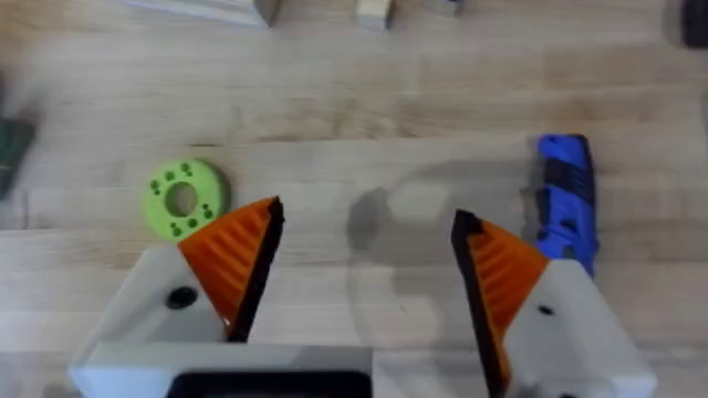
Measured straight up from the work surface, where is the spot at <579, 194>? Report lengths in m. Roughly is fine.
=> Its height is 0.04 metres.
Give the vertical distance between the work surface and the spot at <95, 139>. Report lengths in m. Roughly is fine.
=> It's 0.00 metres up.
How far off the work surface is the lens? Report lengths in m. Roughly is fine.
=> The camera is at 0.43 metres.
